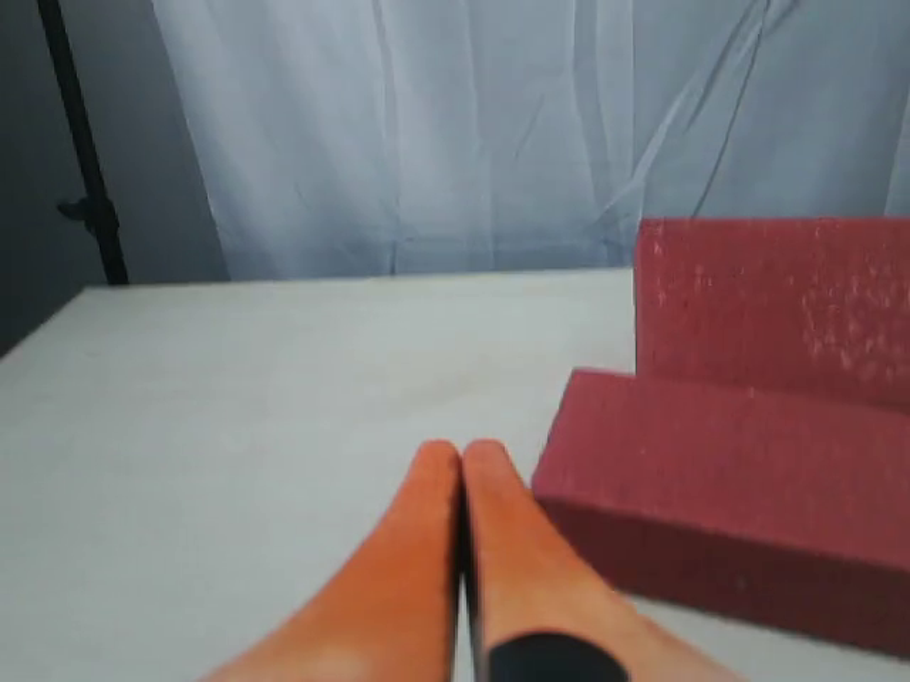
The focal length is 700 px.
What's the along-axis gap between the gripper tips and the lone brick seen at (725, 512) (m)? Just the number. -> 0.170
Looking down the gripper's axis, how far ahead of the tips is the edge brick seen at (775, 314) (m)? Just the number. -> 0.311
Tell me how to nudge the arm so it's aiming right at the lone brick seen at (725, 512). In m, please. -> right 0.123; down 0.129
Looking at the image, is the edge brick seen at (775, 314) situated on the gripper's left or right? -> right
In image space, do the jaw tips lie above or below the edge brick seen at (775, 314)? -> below
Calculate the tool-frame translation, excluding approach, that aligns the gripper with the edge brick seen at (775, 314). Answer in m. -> right 0.200; down 0.086
